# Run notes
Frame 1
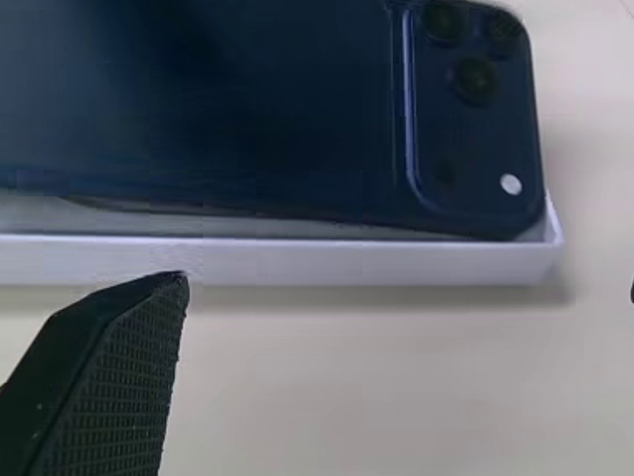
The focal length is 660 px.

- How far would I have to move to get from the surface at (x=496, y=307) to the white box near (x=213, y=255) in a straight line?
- 0.088 m
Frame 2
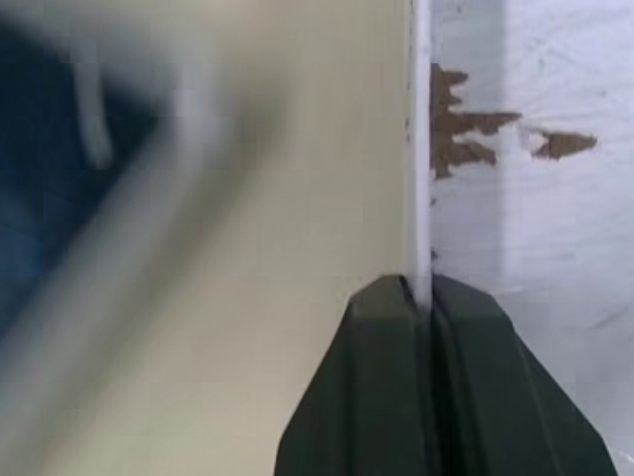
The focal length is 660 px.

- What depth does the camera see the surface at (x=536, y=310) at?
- 0.107 m
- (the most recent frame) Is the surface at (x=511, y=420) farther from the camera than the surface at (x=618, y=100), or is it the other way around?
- the surface at (x=618, y=100)
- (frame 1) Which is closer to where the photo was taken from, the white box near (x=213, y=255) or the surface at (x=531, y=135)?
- the white box near (x=213, y=255)
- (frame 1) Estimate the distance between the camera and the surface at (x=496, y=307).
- 0.198 m
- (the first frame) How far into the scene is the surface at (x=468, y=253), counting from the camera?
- 0.184 m
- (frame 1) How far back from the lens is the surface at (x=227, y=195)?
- 0.160 m
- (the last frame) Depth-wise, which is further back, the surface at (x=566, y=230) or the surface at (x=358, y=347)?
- the surface at (x=566, y=230)
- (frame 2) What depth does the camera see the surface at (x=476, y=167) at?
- 0.109 m
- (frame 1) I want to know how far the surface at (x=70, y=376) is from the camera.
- 0.067 m
